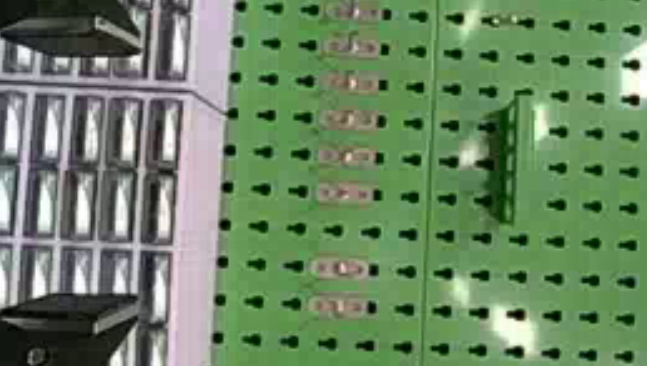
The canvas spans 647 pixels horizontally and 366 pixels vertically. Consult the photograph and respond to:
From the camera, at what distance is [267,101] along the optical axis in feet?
2.45

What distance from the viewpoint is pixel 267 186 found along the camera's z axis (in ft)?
2.47

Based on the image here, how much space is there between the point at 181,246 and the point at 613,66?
2.003ft

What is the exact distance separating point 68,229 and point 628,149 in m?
0.70

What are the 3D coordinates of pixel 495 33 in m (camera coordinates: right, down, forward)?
(0.238, -0.207, 0.729)

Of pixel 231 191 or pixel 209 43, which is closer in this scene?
pixel 209 43

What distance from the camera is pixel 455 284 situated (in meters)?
0.72

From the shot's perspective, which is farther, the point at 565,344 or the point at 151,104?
the point at 565,344

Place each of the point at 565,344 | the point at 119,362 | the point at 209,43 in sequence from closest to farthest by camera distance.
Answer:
1. the point at 119,362
2. the point at 209,43
3. the point at 565,344

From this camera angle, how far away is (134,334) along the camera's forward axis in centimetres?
58.8

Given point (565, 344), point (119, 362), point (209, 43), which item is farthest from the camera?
point (565, 344)

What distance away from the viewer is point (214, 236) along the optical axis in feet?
2.36

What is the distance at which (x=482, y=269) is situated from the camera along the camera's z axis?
2.345 ft

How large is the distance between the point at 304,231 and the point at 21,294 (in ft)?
1.08

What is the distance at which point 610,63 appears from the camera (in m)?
0.72

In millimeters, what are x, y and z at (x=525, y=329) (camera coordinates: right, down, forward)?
(271, 197, 708)

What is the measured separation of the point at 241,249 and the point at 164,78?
0.835ft

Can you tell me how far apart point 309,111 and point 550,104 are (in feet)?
1.09

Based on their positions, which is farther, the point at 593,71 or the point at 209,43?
the point at 593,71

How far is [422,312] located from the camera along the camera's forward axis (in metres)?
0.72

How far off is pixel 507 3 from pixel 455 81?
0.13 meters

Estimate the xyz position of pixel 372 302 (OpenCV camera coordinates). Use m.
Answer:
(0.067, 0.160, 0.727)

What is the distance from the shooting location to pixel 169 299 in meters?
0.59
